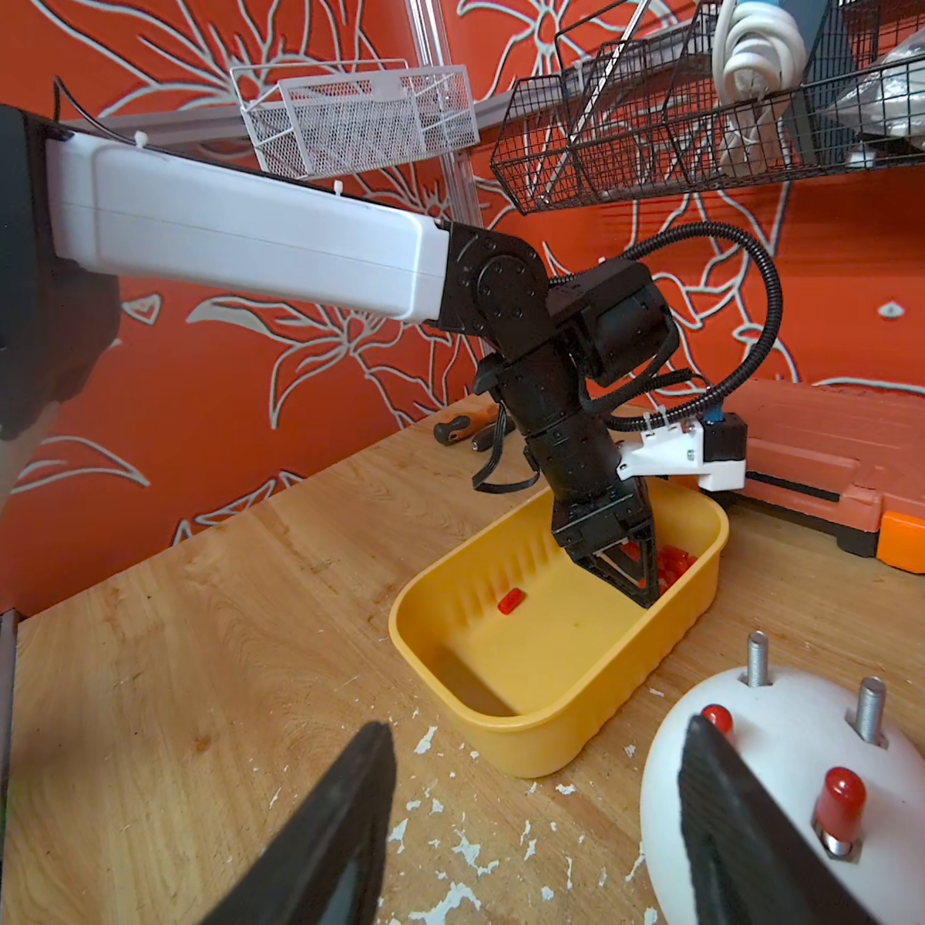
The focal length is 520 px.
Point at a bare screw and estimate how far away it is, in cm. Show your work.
Pixel: (874, 691)
Opposite edges: (865, 742), (873, 677)
Size in the image = √((873 - 865)² + (742 - 677)²) = 65 px
True size ≈ 2.4 cm
Distance = focal length · true size / size in the image = 520 · 2.4 / 65 = 19.2 cm
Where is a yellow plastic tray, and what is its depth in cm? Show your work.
Pixel: (530, 676)
Opposite edges: (509, 513), (640, 684)
Size in the image = √((640 - 509)² + (684 - 513)²) = 215 px
True size ≈ 17.1 cm
Distance = focal length · true size / size in the image = 520 · 17.1 / 215 = 41.4 cm
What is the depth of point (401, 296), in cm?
32.2
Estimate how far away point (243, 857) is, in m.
0.31
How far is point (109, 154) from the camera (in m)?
0.25
